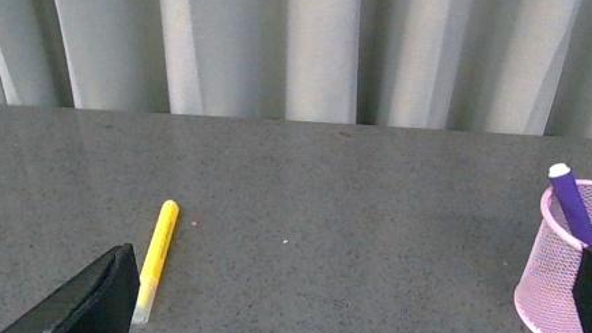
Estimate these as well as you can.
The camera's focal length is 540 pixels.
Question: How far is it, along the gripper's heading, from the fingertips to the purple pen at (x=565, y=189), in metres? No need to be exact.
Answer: About 0.24 m

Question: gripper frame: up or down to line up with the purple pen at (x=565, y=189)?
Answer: Down

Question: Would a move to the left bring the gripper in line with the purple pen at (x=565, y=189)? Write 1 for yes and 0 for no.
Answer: 0

